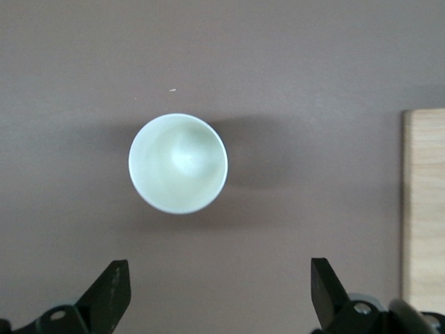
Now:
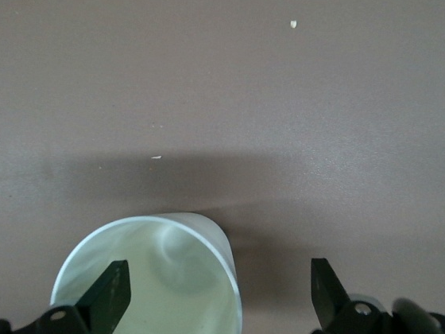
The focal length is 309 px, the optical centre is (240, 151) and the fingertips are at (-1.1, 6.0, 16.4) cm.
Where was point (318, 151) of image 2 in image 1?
[278, 82]
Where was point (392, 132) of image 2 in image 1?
[327, 68]
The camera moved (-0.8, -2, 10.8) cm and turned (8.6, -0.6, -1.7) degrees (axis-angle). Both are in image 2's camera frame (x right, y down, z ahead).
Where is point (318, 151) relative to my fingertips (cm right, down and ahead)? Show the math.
In image 1: (278, 82)
Lens distortion: small
Corrected for the turn = (278, 82) rotated by (-8.6, 0.6, 1.7) degrees = (282, 131)
Shift in x = 282 - 318 = -36 px
Pixels from centre = 282 - 240 = 42 px
Depth = (focal length * move right - pixels from centre * move ahead) / shift = (309 * (-0.8) - 42 * 10.8) / (-36) = (-247.2 - 453.6) / (-36) = -700.8 / (-36) = 19.5 cm
Right of the camera = (x - centre x) * depth / focal length = (318 - 240) * 19.5 / 309 = 4.9 cm
Down from the camera = (y - centre y) * depth / focal length = (151 - 151) * 19.5 / 309 = 0.0 cm
Offset = (right, down, depth) - fingertips = (4.9, 0.0, 19.5) - (-1.1, 6.0, 16.4) = (6.0, -6.0, 3.1) cm
Between the fingers? no
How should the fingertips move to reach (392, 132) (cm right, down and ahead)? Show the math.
In image 1: (327, 68)
Lens distortion: small
Corrected for the turn = (327, 68) rotated by (-8.6, 0.6, 1.7) degrees = (330, 119)
Shift in x = 330 - 392 = -62 px
Pixels from centre = 330 - 240 = 90 px
Depth = (focal length * move right - pixels from centre * move ahead) / shift = (309 * (-0.8) - 90 * 10.8) / (-62) = (-247.2 - 972) / (-62) = -1219.2 / (-62) = 19.7 cm
Right of the camera = (x - centre x) * depth / focal length = (392 - 240) * 19.7 / 309 = 9.7 cm
Down from the camera = (y - centre y) * depth / focal length = (132 - 151) * 19.7 / 309 = -1.2 cm
Offset = (right, down, depth) - fingertips = (9.7, -1.2, 19.7) - (-1.1, 6.0, 16.4) = (10.8, -7.2, 3.3) cm
Between the fingers? no
